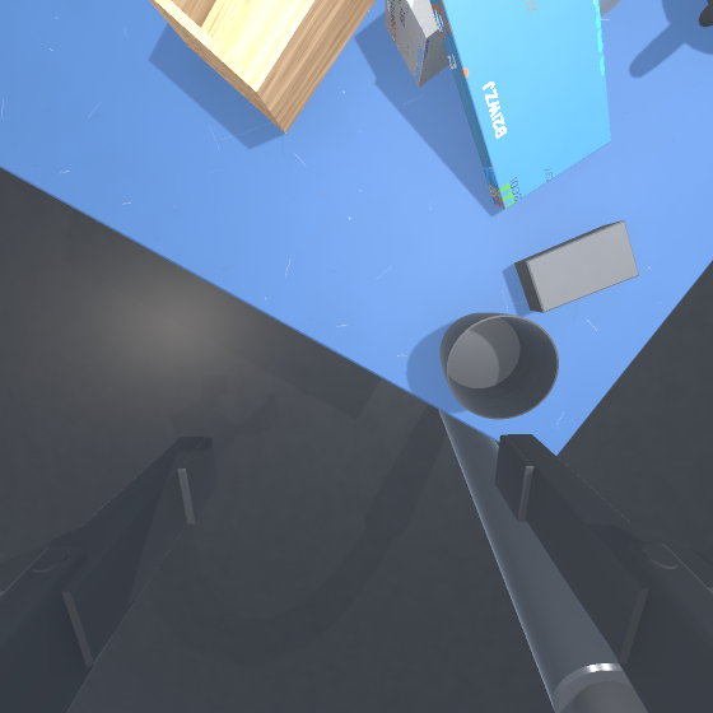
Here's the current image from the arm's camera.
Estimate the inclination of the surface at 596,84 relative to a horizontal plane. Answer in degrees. About 27 deg
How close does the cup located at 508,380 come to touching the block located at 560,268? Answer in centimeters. About 1.5 centimeters
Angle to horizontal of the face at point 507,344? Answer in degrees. About 0 deg
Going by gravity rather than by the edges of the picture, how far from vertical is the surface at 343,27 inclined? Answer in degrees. About 0 deg
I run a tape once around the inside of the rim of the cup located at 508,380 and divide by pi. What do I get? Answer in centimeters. About 6.4 centimeters
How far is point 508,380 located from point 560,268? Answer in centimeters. About 8.4 centimeters
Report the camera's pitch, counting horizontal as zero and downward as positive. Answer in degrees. About 76 deg
